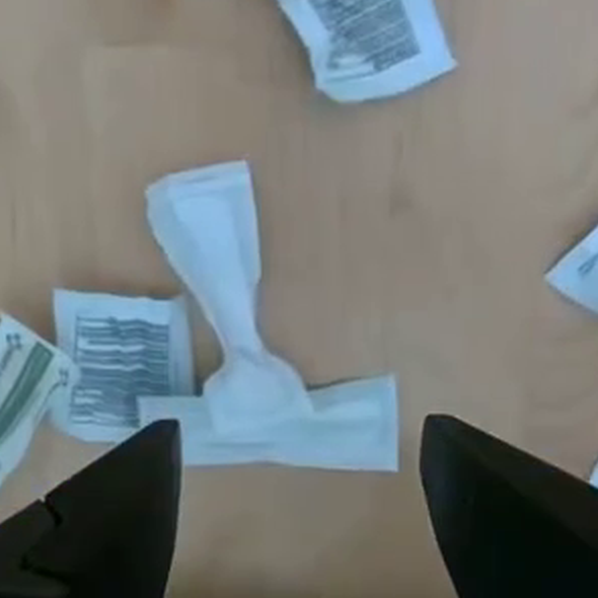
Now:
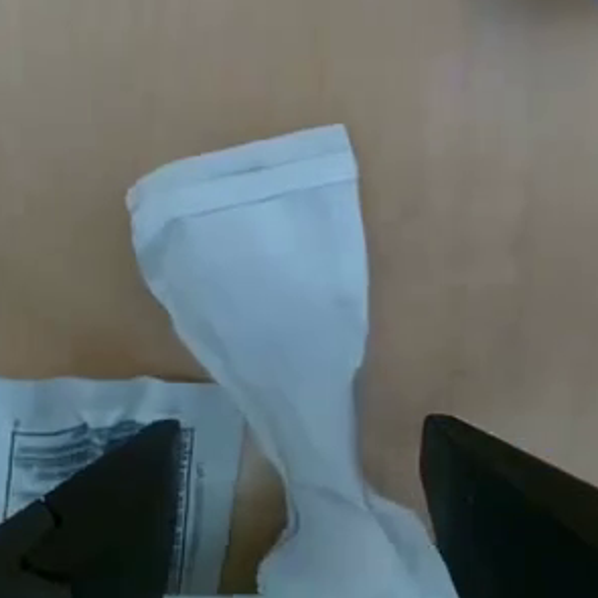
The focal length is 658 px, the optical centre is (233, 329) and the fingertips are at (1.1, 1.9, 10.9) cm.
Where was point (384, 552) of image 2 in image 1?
[276, 386]
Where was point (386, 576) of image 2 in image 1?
[276, 400]
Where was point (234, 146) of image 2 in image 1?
[195, 169]
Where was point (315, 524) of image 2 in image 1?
[237, 368]
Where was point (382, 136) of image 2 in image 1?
[261, 162]
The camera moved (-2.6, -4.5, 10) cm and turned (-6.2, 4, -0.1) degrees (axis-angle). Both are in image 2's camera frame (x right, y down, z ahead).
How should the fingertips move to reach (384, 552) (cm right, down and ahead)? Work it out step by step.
Match in image 1: (276, 386)
Lens distortion: small
With the camera's turn undone = (276, 386) rotated by (6.2, -4, 0.1) degrees = (230, 315)
Parallax in y = 315 − 552 = -237 px
Pixels from centre = 315 − 329 = -14 px
Depth = (focal length × move down − pixels from centre × move ahead) / parallax = (658 × (-4.5) − (-14) × 10) / (-237) = (-2961 − (-140)) / (-237) = -2821 / (-237) = 11.9 cm
Right of the camera = (x − centre x) × depth / focal length = (384 − 233) × 11.9 / 658 = 2.7 cm
Down from the camera = (y − centre y) × depth / focal length = (552 − 329) × 11.9 / 658 = 4.0 cm
Offset = (right, down, depth) − fingertips = (2.7, 4.0, 11.9) − (1.1, 1.9, 10.9) = (1.6, 2.1, 1.0) cm
Between the fingers? no
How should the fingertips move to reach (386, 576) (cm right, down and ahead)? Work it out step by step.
Match in image 1: (276, 400)
Lens distortion: small
With the camera's turn undone = (276, 400) rotated by (6.2, -4, 0.1) degrees = (230, 328)
Parallax in y = 328 − 576 = -248 px
Pixels from centre = 328 − 329 = -1 px
Depth = (focal length × move down − pixels from centre × move ahead) / parallax = (658 × (-4.5) − (-1) × 10) / (-248) = (-2961 − (-10)) / (-248) = -2951 / (-248) = 11.9 cm
Right of the camera = (x − centre x) × depth / focal length = (386 − 233) × 11.9 / 658 = 2.8 cm
Down from the camera = (y − centre y) × depth / focal length = (576 − 329) × 11.9 / 658 = 4.5 cm
Offset = (right, down, depth) − fingertips = (2.8, 4.5, 11.9) − (1.1, 1.9, 10.9) = (1.7, 2.6, 1.0) cm
Between the fingers? no
